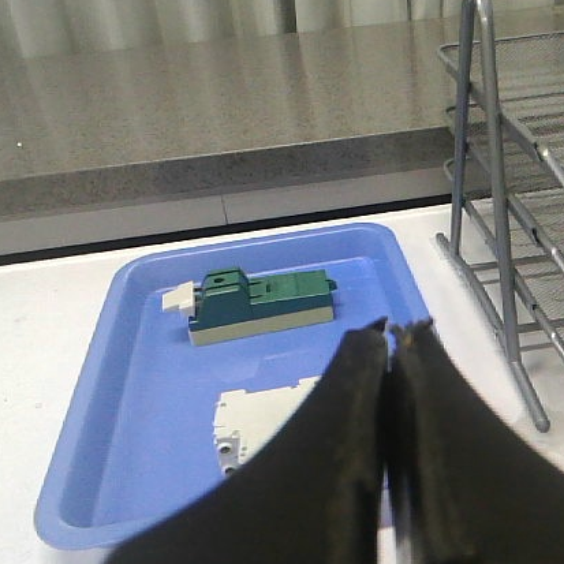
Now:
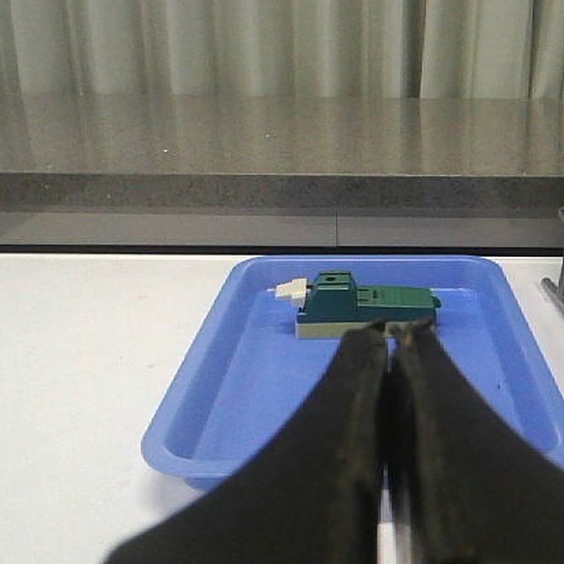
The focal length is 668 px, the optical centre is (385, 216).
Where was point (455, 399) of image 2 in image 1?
on the gripper
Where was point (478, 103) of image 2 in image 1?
[358, 32]
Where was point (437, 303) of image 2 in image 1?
[333, 286]
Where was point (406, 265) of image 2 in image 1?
[298, 242]
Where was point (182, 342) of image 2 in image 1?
[70, 369]
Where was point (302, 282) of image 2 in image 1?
[189, 286]
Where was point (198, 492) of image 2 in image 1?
[105, 551]
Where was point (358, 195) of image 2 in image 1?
[239, 171]
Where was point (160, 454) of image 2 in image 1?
[55, 525]
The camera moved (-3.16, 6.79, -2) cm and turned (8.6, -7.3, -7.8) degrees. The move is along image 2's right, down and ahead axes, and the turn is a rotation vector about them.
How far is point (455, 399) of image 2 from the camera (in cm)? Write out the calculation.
In image 1: it moves with the camera, so can't triangulate
Depth ≈ 9.1 cm
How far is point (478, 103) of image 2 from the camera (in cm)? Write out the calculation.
In image 1: (358, 32)
Lens distortion: small
With the camera's turn undone = (358, 32) rotated by (-8.6, 7.3, 7.8) degrees = (461, 139)
Parallax in y = 139 - 103 = 36 px
Pixels from centre = 139 - 216 = -77 px
Depth = (focal length * move down - pixels from centre * move ahead) / parallax = (668 * 6.79 - (-77) * (-2)) / 36 = (4535.72 - 154) / 36 = 4381.72 / 36 = 121.7 cm
